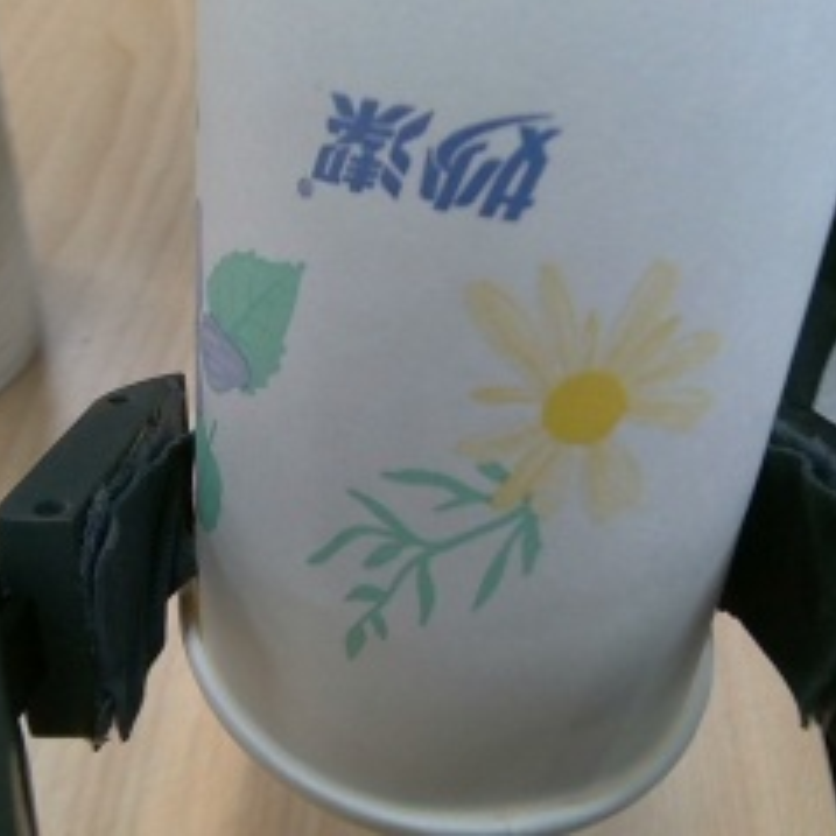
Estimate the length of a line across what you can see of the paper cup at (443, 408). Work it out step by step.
Physical size ≈ 5.6 cm
Endpoints: (200, 401), (770, 418)
Apparent size = sqrt((770 - 200)^2 + (418 - 401)^2) = 570 px
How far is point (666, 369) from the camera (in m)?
0.06
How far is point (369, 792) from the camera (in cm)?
8.3
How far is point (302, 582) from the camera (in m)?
0.08
